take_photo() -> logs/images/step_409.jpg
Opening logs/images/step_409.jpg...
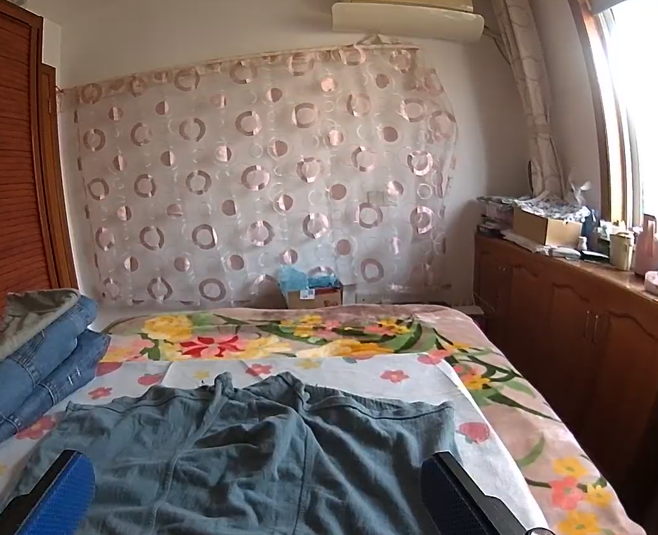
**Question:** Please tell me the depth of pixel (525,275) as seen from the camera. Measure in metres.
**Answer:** Maybe 1.79 m.

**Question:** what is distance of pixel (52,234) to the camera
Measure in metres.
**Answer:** 1.27 m or so.

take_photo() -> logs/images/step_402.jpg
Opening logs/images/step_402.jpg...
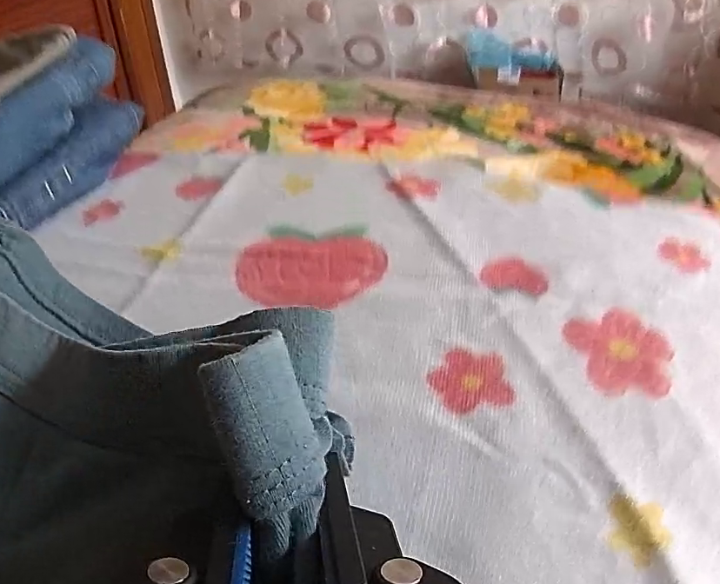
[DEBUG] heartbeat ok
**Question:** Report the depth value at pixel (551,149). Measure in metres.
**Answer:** Its depth is about 1.11 m.

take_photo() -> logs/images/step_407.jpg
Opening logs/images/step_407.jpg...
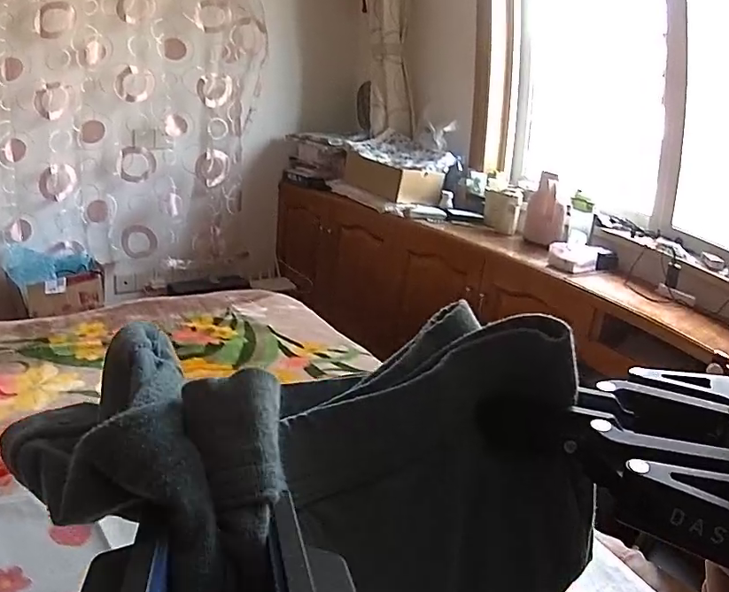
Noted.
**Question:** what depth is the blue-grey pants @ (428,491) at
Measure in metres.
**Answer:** Around 0.16 m.

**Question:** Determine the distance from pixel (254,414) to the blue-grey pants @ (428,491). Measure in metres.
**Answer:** Roughly 0.07 m in a straight line.

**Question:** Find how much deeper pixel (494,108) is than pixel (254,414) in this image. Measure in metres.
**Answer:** Something like 1.84 m.

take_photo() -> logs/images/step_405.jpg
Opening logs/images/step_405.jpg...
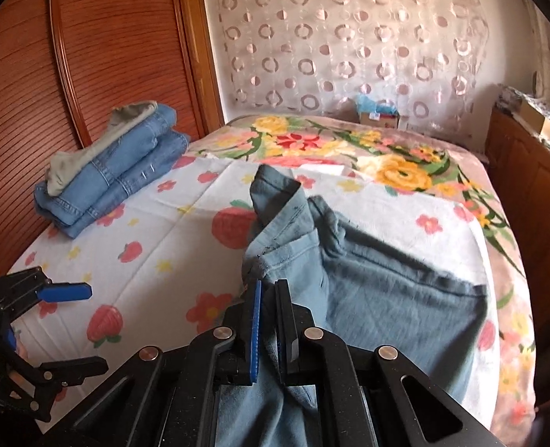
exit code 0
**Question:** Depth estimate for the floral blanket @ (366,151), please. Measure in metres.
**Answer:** I'd say 0.93 m.

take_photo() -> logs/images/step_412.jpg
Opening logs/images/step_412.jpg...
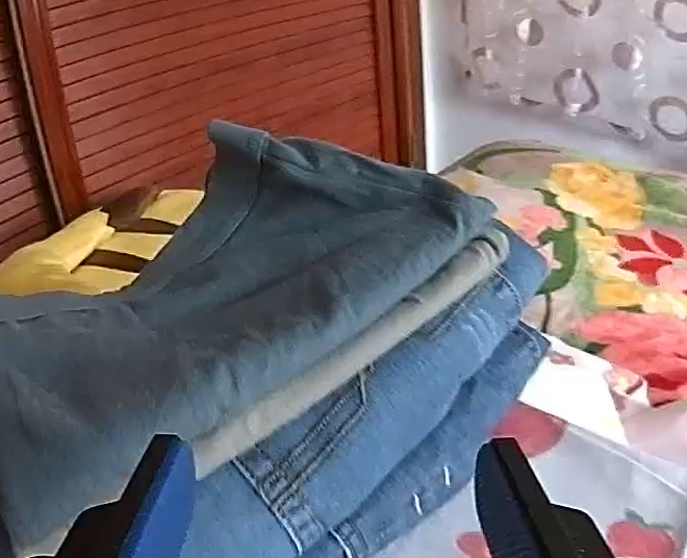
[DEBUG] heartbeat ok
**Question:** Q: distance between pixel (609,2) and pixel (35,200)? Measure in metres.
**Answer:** Just about 1.65 m.

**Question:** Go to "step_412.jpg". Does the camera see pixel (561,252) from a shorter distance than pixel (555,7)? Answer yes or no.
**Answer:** yes

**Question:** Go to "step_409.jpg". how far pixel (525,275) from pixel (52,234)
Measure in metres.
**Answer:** Best guess: 2.04 m.

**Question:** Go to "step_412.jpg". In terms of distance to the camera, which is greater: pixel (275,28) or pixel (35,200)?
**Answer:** It would be pixel (275,28).

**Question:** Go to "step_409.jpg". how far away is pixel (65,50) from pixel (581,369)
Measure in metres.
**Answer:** They're about 3.32 m apart.

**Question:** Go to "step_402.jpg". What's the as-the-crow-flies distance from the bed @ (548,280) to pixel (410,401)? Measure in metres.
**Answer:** approx 0.11 m

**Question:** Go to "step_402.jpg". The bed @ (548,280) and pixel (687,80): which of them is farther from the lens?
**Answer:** That would be pixel (687,80).

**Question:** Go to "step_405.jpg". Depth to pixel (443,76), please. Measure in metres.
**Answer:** Depth: 1.35 m.

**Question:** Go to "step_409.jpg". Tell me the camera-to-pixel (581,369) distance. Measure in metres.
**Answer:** Estimated at 1.34 m.

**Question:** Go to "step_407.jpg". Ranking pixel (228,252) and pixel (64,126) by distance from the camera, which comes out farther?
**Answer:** I'd go with pixel (228,252).

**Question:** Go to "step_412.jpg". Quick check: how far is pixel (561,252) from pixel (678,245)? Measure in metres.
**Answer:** Roughly 0.22 m.

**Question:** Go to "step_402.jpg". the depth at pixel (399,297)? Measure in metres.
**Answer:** Roughly 0.26 m from the viewpoint.

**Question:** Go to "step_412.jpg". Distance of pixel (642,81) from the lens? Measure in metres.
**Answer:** 1.78 m or so.

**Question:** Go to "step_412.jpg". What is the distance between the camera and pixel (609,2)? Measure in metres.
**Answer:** 1.73 m or so.

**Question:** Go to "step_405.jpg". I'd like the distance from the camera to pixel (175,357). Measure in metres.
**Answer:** Approximately 0.07 m.

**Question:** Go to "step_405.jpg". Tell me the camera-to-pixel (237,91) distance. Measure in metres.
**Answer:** The camera is 2.10 m from pixel (237,91).

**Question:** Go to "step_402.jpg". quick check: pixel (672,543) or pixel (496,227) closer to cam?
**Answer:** Pixel (672,543) sits closer.

